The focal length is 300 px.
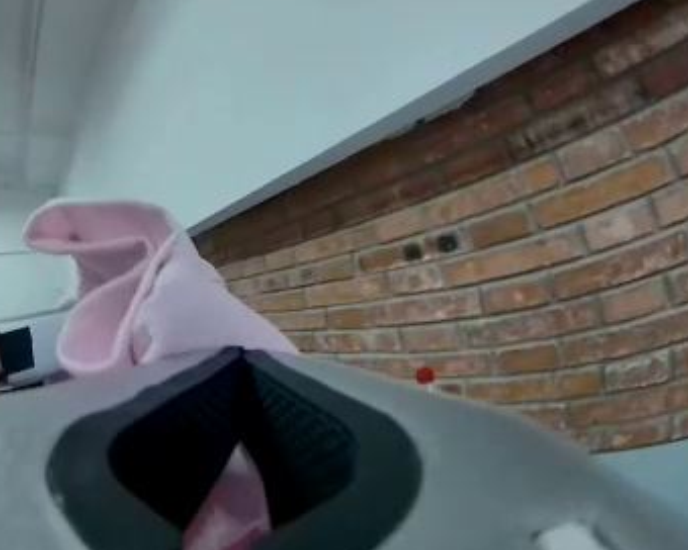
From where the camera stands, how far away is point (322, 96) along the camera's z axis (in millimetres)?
506

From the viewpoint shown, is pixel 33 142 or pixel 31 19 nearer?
pixel 31 19

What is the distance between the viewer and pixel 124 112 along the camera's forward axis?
3.515ft

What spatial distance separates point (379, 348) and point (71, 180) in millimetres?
3140

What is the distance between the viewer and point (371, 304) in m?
0.71

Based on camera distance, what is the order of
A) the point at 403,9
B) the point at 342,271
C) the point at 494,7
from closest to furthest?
the point at 494,7
the point at 403,9
the point at 342,271

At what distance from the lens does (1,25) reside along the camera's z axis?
0.70m

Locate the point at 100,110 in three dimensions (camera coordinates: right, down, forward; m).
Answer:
(-1.496, -1.009, 1.311)

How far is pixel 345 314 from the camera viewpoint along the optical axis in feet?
2.48

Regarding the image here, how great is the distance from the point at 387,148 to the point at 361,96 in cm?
15.7

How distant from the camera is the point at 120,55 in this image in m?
1.03

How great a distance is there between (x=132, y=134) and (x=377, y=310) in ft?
4.10

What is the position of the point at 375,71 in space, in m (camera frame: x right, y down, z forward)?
(0.071, -0.321, 0.443)

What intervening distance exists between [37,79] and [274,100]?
260.5 centimetres

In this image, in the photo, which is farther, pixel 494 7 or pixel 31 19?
pixel 31 19

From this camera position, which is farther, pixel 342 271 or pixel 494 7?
pixel 342 271

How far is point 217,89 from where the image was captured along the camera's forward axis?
0.66 metres

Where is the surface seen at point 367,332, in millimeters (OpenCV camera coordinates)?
(54, 129, 730)

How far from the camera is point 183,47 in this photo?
719mm

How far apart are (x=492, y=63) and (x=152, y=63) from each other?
1.20 metres

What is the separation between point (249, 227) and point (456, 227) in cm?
57.8

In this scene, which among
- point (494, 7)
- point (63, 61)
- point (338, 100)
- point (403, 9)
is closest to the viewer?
point (494, 7)

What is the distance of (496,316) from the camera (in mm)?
574
